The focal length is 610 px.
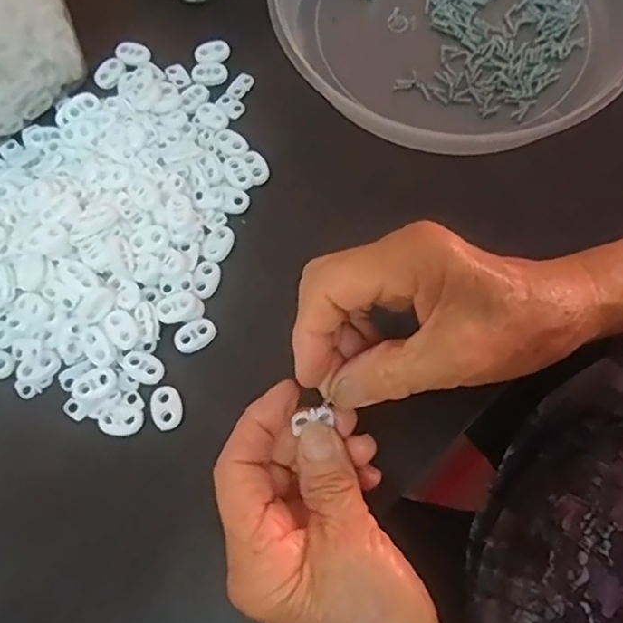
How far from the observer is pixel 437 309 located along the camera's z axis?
0.23 m

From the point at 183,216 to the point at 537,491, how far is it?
290 mm

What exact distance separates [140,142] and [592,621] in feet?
1.17

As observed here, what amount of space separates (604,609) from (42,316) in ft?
1.07

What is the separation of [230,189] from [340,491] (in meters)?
0.19

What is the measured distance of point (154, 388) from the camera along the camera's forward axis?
1.075 ft

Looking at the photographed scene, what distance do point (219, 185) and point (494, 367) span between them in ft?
0.67

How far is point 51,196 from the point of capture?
13.31 inches

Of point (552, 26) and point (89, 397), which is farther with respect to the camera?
point (552, 26)

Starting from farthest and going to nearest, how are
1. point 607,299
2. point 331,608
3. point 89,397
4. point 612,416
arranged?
1. point 612,416
2. point 89,397
3. point 607,299
4. point 331,608

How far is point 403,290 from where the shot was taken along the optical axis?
0.739 feet

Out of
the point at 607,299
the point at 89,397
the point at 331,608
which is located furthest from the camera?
the point at 89,397

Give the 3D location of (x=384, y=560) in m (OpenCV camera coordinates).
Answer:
(0.028, 0.092, 0.226)

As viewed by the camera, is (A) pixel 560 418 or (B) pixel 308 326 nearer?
(B) pixel 308 326

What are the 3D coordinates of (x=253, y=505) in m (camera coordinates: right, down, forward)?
(-0.021, 0.072, 0.230)

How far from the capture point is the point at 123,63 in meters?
0.40

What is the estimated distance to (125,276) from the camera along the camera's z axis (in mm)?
337

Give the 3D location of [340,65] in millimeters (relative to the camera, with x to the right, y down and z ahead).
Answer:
(19, -161, 392)

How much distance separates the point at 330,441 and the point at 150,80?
264mm

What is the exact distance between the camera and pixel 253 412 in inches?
9.88

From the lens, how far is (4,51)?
33.9 cm

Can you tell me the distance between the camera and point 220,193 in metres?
0.36

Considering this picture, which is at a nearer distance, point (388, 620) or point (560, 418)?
point (388, 620)
